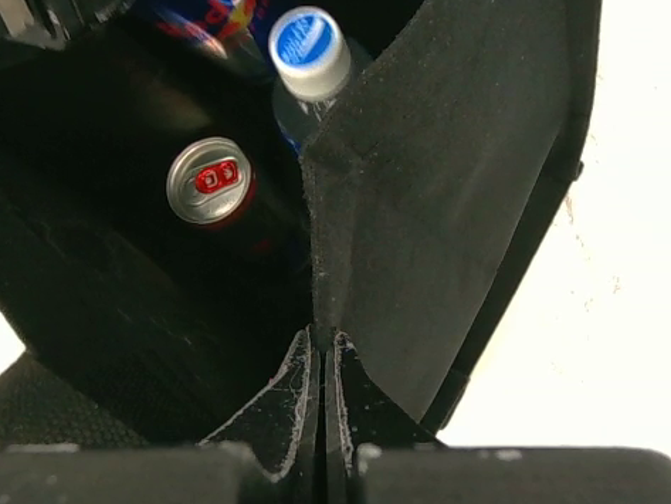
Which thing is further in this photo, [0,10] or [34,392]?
[34,392]

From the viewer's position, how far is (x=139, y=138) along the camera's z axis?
0.28 m

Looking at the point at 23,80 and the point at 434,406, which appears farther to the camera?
the point at 434,406

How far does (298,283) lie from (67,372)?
0.22 m

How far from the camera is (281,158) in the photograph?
0.34 metres

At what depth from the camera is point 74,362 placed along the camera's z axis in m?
0.15

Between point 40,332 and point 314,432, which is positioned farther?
point 40,332

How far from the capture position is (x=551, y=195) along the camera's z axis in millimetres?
382

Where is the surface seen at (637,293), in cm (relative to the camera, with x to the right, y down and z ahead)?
(19.7, 2.7, 36.0)

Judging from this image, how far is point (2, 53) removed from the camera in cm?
20.4

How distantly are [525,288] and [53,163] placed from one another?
296 millimetres

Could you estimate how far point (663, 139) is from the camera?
383mm

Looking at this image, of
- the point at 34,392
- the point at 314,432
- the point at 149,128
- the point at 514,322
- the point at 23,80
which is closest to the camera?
the point at 314,432

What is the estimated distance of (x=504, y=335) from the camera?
374 mm

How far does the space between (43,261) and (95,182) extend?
116 mm

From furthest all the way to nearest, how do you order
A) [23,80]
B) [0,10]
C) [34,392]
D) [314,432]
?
[23,80] → [34,392] → [0,10] → [314,432]

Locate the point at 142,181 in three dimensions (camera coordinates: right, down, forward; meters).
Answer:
(-0.103, -0.038, 0.297)

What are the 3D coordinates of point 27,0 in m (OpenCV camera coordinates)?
(-0.067, -0.055, 0.121)

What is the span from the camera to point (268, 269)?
1.140ft

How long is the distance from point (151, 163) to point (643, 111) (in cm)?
33.4

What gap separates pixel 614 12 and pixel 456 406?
315 millimetres

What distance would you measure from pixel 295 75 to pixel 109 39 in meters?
0.08

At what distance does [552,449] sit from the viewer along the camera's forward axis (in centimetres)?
3.4
